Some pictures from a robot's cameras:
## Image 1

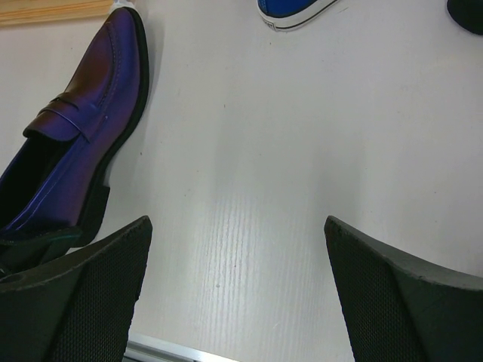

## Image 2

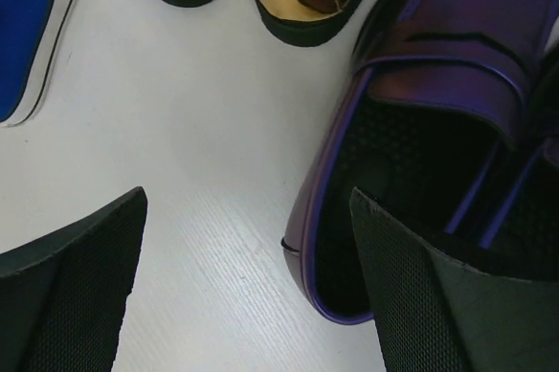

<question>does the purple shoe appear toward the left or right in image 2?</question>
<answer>right</answer>
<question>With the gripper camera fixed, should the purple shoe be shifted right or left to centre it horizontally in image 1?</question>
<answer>right</answer>
